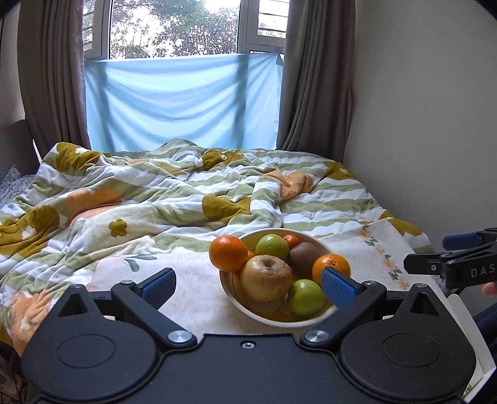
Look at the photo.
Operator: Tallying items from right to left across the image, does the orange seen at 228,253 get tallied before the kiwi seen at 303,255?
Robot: No
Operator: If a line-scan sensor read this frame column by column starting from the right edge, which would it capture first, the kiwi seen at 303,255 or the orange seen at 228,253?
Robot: The kiwi
